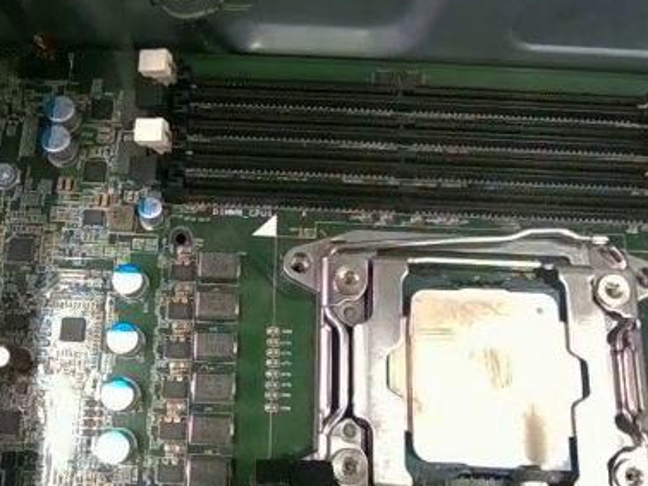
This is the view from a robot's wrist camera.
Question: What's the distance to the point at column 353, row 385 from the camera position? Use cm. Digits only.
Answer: 17.3

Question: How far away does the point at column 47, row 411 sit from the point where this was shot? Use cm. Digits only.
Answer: 16.6

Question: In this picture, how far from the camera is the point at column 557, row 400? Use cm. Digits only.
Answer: 17.7

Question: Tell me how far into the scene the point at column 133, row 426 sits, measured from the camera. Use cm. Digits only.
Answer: 16.8

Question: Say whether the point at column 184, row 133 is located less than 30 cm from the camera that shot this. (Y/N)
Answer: Y

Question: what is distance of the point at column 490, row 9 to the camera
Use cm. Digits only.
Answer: 18.4

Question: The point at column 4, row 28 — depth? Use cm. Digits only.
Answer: 17.9

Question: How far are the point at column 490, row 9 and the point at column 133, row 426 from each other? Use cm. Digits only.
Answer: 14.2

